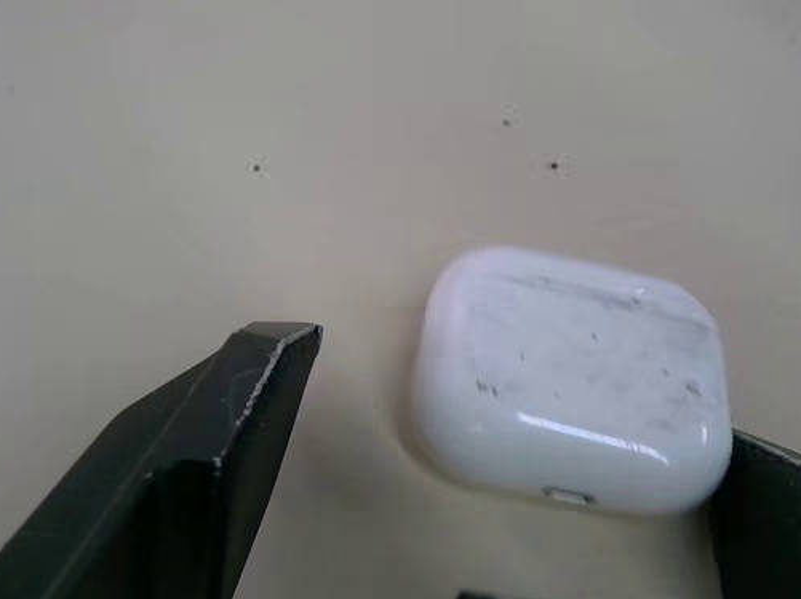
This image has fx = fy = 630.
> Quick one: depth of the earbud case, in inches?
3.5 inches
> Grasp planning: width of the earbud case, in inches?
1.8 inches
